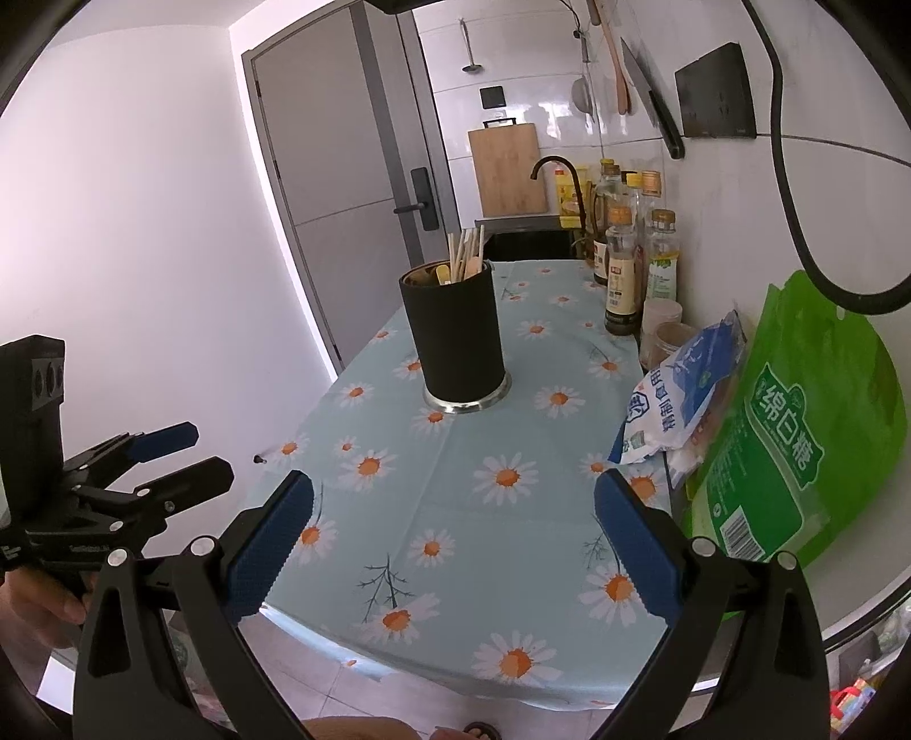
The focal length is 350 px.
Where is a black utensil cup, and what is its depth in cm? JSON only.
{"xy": [454, 322], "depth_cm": 37.3}
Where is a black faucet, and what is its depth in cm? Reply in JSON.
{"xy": [552, 157], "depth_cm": 93.1}
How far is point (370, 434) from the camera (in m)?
0.432
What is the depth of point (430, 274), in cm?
43.1
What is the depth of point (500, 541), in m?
0.279
